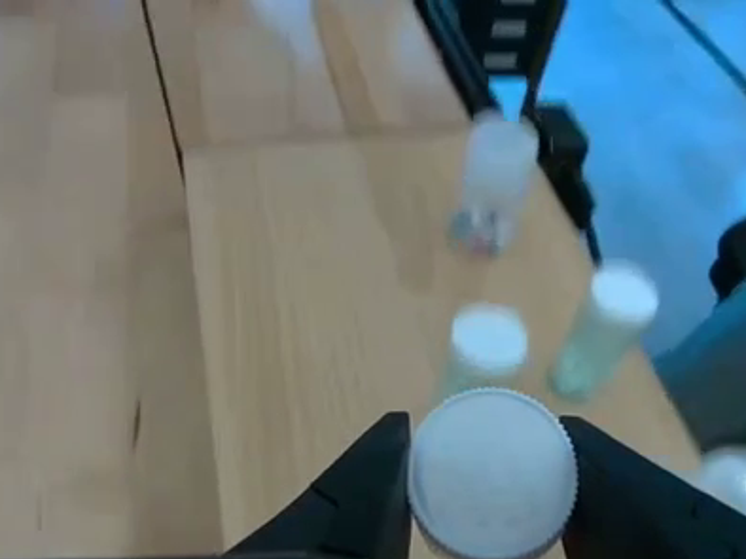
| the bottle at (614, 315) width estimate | 0.024 m |
